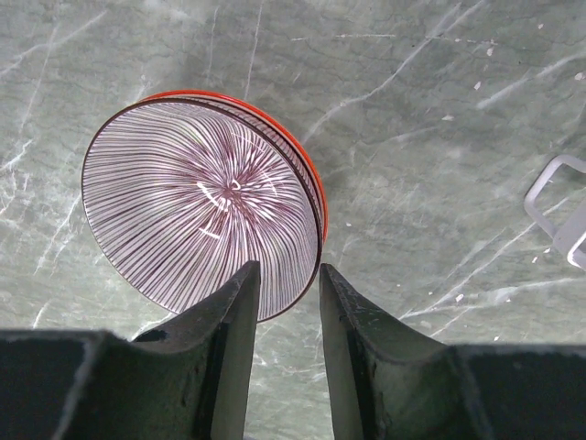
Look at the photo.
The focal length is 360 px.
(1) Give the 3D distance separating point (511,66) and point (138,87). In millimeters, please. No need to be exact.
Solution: 200 millimeters.
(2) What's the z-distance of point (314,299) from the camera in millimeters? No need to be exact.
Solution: 266 millimeters.
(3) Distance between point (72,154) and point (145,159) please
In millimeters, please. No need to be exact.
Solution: 112 millimeters.
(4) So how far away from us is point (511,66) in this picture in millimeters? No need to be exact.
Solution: 176 millimeters.
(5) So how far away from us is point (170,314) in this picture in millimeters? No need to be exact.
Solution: 295 millimeters.
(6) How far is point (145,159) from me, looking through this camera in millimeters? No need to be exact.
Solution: 158 millimeters.
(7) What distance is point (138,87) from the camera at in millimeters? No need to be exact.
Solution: 207 millimeters.
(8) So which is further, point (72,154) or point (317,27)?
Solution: Point (72,154).
